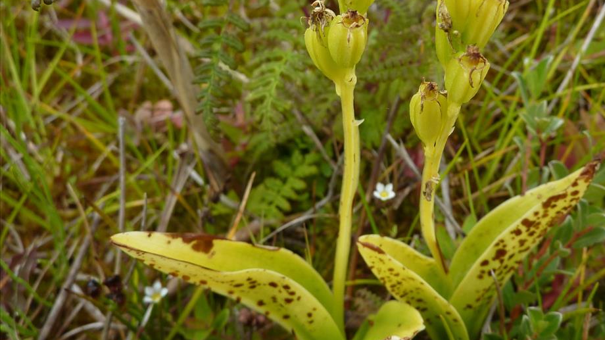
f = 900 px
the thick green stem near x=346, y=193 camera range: 189 mm
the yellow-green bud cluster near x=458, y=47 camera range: 171 mm
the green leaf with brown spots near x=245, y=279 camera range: 181 mm
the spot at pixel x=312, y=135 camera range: 251 mm
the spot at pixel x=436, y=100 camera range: 168 mm
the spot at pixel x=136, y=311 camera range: 225 mm
